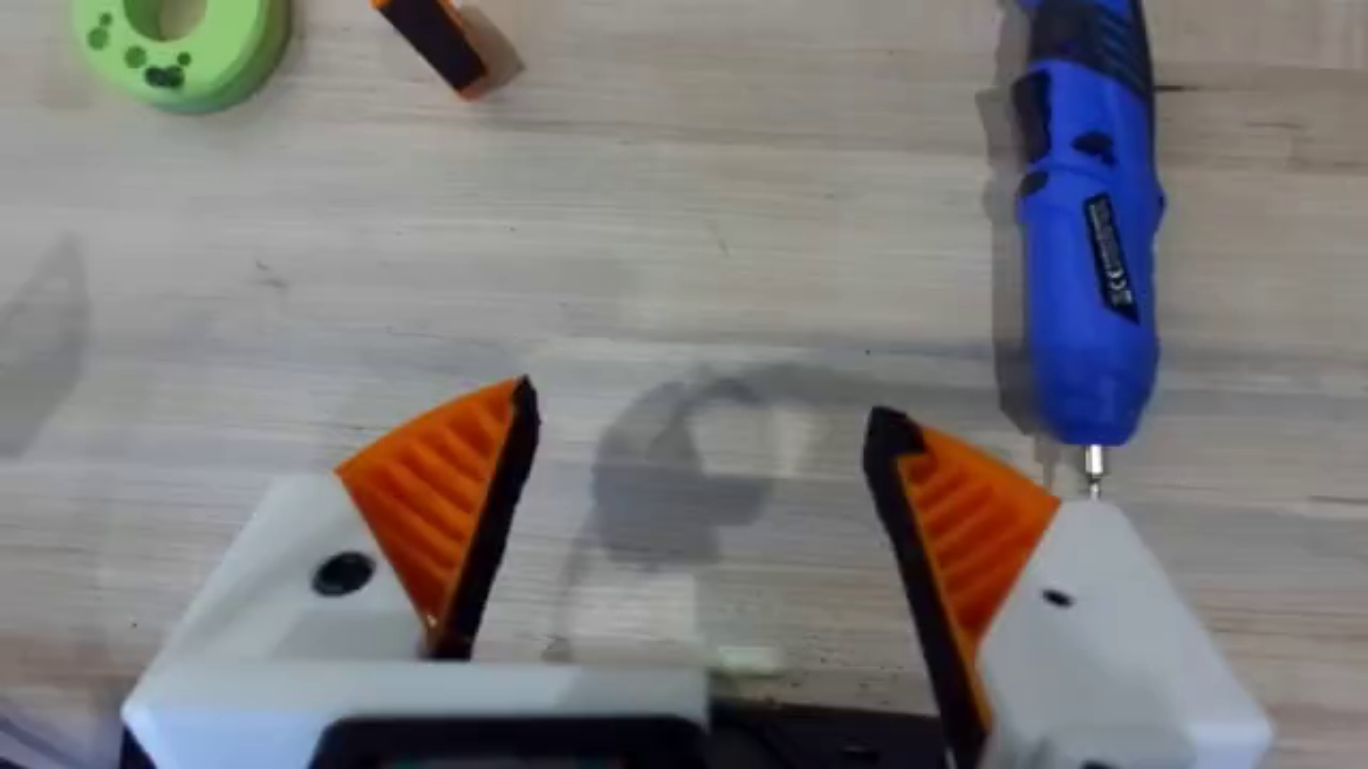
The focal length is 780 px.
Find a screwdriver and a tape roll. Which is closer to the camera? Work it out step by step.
Screwdriver: at (1091, 195), depth ≈ 29.7 cm
Tape roll: at (193, 73), depth ≈ 33.7 cm
Comparison: 29.7 < 33.7
Answer: screwdriver
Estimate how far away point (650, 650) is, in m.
0.342
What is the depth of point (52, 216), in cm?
35.9
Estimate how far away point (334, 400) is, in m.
0.351
